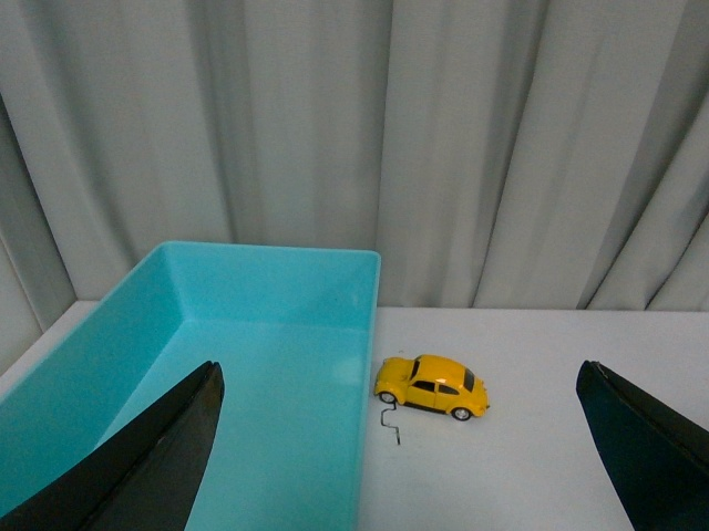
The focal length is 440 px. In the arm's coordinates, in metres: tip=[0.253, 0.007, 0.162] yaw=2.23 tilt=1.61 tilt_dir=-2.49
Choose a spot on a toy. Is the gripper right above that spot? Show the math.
Toy: at (432, 385)
Going straight down, the gripper lands: below the image
Error right in the image: about 0.068 m
Error up in the image: about 0.225 m
Image right, in the arm's axes = (cos(yaw), sin(yaw)) = (cos(2.23), sin(2.23)) = (-0.612, 0.790)
Image up, in the arm's axes = (-sin(yaw), cos(yaw)) = (-0.790, -0.612)
Move = error right * image right + error up * image up = 0.068 * (-0.612, 0.790) + 0.225 * (-0.790, -0.612) = (-0.219, -0.084) m
New position = tip + move = (0.253, 0.007) + (-0.219, -0.084) = (0.034, -0.077) m
Length of the move = sqrt((-0.219)^2 + (-0.084)^2) = 0.235 m
Lined up (within 0.02 m)? 0.235 >= 0.02, so no
